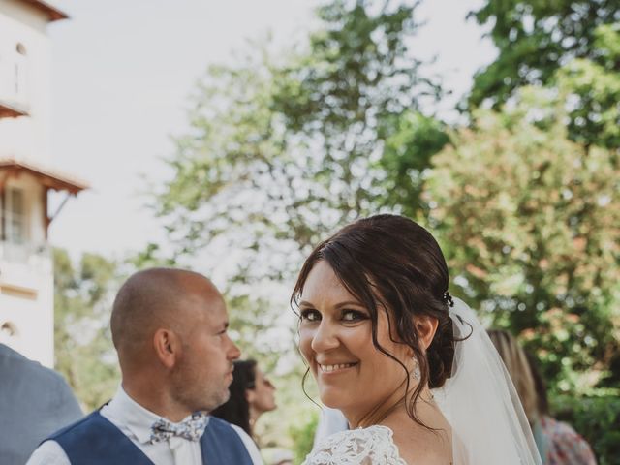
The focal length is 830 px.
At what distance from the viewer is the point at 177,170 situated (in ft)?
61.5

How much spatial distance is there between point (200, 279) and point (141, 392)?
452mm

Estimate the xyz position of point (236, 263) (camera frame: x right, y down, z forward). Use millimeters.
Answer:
(-1599, 667, 18188)

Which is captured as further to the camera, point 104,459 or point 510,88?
point 510,88

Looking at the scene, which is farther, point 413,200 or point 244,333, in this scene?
point 244,333

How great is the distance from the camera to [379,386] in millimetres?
1763

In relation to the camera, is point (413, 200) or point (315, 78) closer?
point (413, 200)

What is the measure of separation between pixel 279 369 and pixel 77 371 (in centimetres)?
1230

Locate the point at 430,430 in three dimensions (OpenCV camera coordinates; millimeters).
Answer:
(252, 414, 1737)

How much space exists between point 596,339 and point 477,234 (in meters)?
2.00

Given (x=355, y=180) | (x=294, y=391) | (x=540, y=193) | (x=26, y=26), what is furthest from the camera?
(x=294, y=391)

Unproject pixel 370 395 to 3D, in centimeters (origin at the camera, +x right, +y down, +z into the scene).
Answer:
(13, 35, 177)

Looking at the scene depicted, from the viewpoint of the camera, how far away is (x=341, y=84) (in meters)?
17.9

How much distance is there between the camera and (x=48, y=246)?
578 cm

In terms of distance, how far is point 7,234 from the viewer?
5.21 meters

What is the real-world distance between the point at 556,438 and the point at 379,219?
10.5 ft

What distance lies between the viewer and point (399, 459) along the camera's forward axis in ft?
5.23

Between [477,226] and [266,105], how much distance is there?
8.68 metres

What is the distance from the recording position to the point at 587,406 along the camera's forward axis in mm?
8117

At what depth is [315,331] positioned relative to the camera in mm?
1836

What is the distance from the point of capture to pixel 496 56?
12383 millimetres

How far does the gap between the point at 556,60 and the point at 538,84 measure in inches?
20.1

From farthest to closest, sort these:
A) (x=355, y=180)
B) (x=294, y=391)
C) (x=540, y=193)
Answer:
(x=294, y=391) → (x=355, y=180) → (x=540, y=193)
